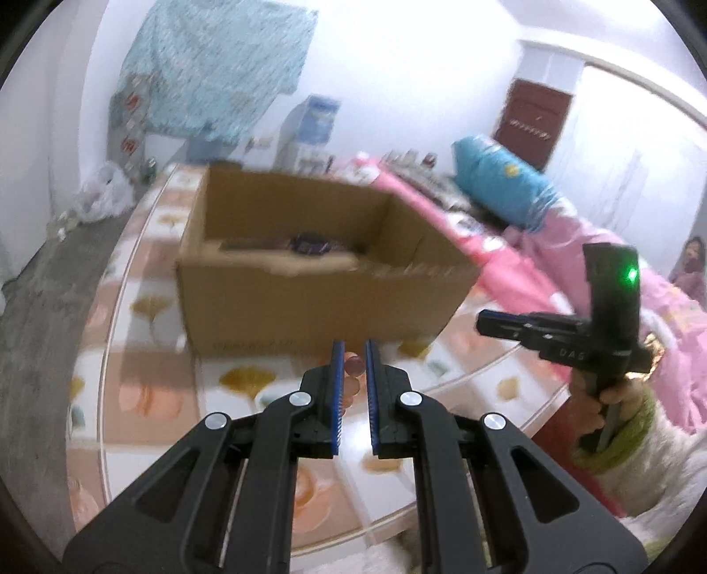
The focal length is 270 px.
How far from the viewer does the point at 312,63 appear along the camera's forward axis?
149.4 cm

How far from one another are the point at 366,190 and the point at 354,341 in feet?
0.808

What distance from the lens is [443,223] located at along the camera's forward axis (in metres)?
0.628

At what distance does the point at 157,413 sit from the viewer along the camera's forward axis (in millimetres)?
158

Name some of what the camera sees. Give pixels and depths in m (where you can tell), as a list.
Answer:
- pink bead bracelet (354,371)
- cardboard box (309,305): 0.217 m

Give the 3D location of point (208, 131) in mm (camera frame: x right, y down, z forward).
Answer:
(-1030, -1053, 1486)

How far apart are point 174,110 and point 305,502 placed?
214.1 centimetres

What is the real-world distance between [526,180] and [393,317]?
0.772 metres

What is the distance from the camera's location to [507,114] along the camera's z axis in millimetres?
2364

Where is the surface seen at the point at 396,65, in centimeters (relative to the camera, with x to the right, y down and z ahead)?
(33.5, -178.1, 169.1)

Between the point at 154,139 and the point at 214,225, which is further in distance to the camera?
the point at 154,139

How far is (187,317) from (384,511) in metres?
0.219

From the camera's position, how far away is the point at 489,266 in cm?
50.6

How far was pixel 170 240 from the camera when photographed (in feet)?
1.058

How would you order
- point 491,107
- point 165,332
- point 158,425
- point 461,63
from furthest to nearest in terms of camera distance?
1. point 491,107
2. point 461,63
3. point 165,332
4. point 158,425

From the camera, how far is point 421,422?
0.070 m

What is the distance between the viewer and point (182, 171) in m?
0.520

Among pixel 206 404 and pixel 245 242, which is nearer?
pixel 206 404
